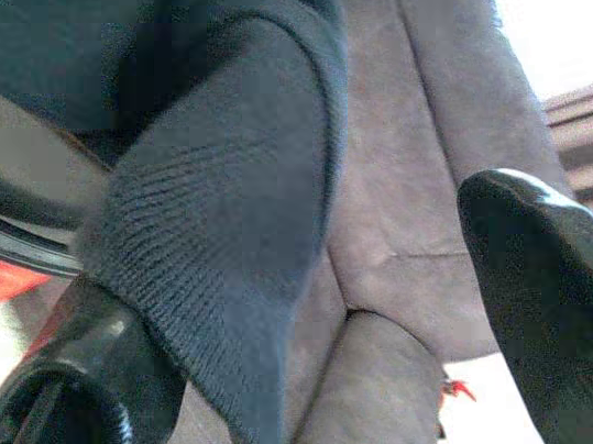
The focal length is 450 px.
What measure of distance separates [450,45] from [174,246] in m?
0.968

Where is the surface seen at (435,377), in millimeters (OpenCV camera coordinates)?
(301, 338, 997)

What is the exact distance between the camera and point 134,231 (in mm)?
60

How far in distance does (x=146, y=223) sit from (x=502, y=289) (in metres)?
0.066

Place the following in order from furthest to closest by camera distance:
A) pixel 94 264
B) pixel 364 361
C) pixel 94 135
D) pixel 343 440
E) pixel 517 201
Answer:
pixel 364 361 > pixel 343 440 > pixel 94 135 > pixel 517 201 > pixel 94 264

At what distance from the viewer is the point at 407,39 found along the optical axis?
0.907m

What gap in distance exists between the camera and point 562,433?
2.74 inches

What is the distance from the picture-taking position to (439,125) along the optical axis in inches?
36.66

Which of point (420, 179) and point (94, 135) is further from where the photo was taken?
point (420, 179)

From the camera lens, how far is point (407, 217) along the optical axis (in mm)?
944

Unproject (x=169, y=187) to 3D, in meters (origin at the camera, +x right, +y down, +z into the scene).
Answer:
(-0.019, -0.005, 0.067)

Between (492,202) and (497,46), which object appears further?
(497,46)

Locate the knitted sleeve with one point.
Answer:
(221, 229)

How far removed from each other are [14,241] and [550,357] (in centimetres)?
18.9

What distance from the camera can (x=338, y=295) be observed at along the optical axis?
3.199 feet

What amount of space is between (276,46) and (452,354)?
106.9cm

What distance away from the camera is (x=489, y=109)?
916 millimetres

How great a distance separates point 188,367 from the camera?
0.061 m
